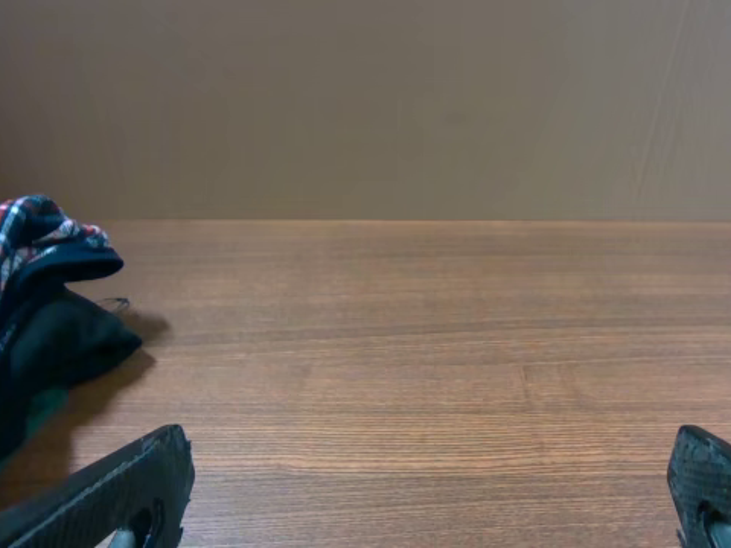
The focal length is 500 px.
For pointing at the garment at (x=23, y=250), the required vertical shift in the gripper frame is down.
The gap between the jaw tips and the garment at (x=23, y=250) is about 36.8 cm.
